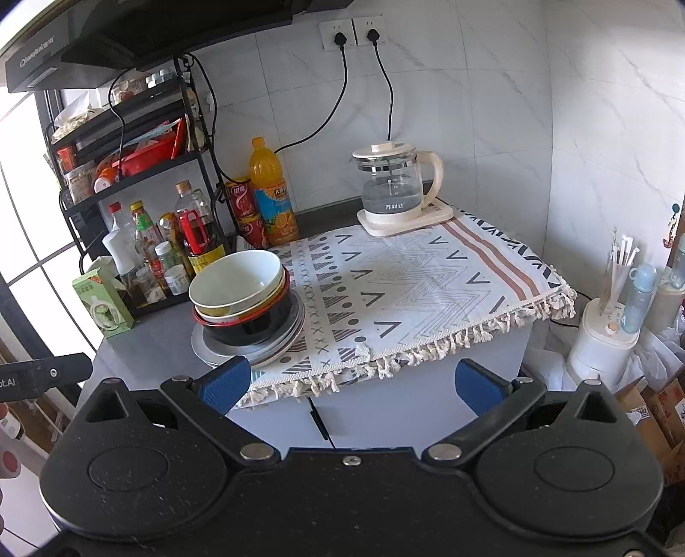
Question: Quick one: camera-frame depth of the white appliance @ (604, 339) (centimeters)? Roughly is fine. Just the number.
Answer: 65

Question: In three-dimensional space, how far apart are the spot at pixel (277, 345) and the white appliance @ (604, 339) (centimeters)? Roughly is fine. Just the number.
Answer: 81

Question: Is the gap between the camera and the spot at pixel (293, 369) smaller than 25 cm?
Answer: no

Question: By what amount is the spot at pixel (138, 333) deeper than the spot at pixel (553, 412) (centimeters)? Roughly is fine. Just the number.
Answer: 53

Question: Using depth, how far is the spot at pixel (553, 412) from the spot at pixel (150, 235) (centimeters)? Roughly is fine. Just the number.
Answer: 77

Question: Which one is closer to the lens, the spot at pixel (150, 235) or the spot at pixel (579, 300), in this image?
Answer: spot at pixel (150, 235)

